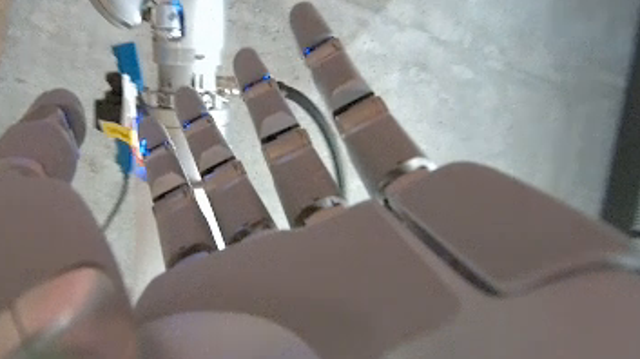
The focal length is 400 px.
### Which is nearest the camera out of pixel (620, 182) and pixel (102, 89)?
Pixel (620, 182) and pixel (102, 89) differ in depth, and the closer of them is pixel (102, 89).

### What depth does the camera see pixel (630, 136) at?
Relative to the camera, pixel (630, 136) sits at a depth of 138.8 cm.

### Depth estimate for pixel (494, 156), please.
The depth of pixel (494, 156) is 115.6 cm.

### What distance separates pixel (544, 100) from the camera?
Pixel (544, 100) has a depth from the camera of 121.7 cm.

### the camera and pixel (403, 111) more than 69 cm apart? Reply YES or NO.
YES.

### Measure the straight-line distance from pixel (102, 89) to pixel (403, 111).
The estimated distance from pixel (403, 111) to pixel (102, 89) is 66.9 cm.

### Estimate depth: pixel (455, 29).
The range from the camera to pixel (455, 29) is 104.3 cm.

